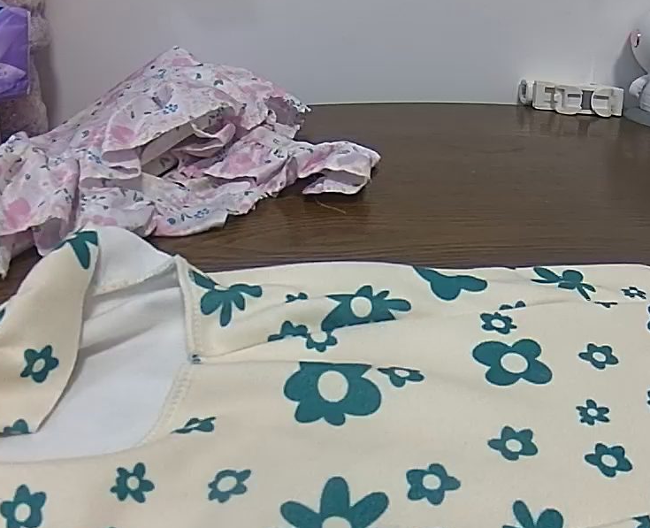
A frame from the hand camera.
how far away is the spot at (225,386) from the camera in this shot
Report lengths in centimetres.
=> 21.6 centimetres.
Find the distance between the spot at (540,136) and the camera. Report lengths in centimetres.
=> 55.3 centimetres.
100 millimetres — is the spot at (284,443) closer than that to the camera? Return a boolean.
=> False
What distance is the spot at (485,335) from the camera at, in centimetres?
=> 24.0 centimetres.
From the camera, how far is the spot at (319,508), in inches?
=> 6.6 inches.
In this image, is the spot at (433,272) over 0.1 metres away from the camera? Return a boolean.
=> True
